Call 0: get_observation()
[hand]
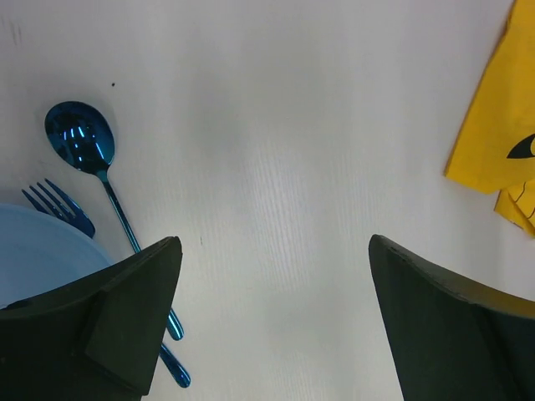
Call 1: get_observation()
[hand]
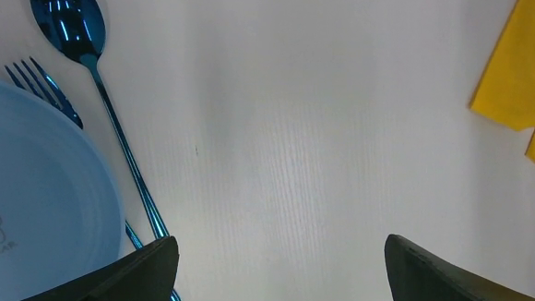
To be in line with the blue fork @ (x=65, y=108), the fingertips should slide 0.15 m left.
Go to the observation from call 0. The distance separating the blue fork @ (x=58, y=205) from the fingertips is 0.18 m.
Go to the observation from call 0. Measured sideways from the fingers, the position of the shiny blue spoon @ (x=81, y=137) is 0.13 m left.
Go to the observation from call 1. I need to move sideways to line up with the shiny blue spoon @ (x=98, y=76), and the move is 0.13 m left.
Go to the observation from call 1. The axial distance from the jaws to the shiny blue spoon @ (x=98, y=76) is 0.15 m.
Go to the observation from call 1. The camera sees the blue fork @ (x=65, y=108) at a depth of 0.25 m.
